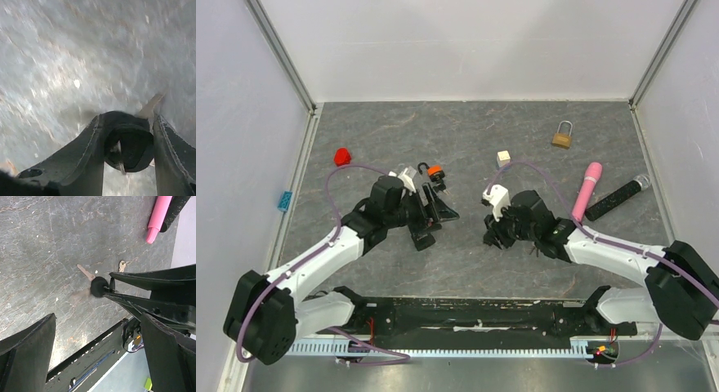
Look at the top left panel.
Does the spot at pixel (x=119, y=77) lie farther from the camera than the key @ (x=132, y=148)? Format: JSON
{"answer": true}
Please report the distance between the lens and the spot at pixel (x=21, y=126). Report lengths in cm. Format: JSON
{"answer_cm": 23.1}
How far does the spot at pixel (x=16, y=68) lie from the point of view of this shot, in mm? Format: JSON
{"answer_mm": 232}
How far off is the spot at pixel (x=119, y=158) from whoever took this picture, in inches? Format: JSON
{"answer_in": 5.8}
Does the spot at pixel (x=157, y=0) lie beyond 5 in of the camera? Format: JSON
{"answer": true}
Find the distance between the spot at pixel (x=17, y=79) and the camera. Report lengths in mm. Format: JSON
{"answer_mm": 232}
